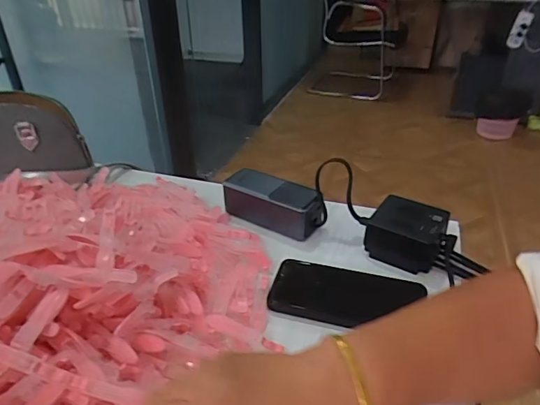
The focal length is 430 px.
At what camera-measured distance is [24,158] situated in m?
0.600

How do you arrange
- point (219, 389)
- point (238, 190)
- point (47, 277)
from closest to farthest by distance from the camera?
point (219, 389) < point (47, 277) < point (238, 190)

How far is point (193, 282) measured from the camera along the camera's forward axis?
44.6 centimetres

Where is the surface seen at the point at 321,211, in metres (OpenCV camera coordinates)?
(0.066, 0.012, 0.542)

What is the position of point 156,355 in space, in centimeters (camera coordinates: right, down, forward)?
(-9.8, 13.2, 37.0)

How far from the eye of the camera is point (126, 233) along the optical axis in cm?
46.2

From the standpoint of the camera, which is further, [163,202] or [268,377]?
[163,202]

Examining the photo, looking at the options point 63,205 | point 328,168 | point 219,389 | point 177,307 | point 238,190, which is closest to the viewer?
point 219,389

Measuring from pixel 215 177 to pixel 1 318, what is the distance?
2169mm

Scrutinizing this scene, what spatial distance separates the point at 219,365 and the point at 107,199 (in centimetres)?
37.2

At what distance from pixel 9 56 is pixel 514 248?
2.306 meters

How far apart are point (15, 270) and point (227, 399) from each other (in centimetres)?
20.7

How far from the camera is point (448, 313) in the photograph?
0.309 m

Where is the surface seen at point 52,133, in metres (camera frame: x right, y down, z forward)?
(-0.298, -0.095, 0.587)

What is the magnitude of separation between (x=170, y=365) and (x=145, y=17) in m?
1.204

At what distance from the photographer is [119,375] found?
330 mm

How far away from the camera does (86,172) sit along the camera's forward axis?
0.634m

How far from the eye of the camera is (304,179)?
235.2 cm

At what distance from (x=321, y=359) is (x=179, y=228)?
0.950 feet

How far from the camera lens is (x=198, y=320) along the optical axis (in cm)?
40.3

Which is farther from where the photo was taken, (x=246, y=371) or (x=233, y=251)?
(x=233, y=251)

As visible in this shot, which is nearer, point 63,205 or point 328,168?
point 63,205

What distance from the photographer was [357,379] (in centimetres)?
25.4
